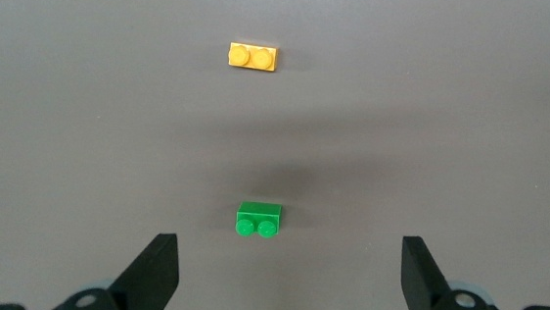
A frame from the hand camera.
**What distance is the green two-stud brick from the camera at?
A: 26.4 cm
B: 12.6 cm
C: 115.4 cm
D: 55.2 cm**
D

**At what distance from the camera does the yellow block appear?
A: 52.0 cm
B: 32.3 cm
C: 83.6 cm**
A

**Determine whether the green two-stud brick is narrower than 10 cm.
A: No
B: Yes**
B

**What's your best estimate of how long the green two-stud brick is?
A: 3.4 cm
B: 6.5 cm**
B

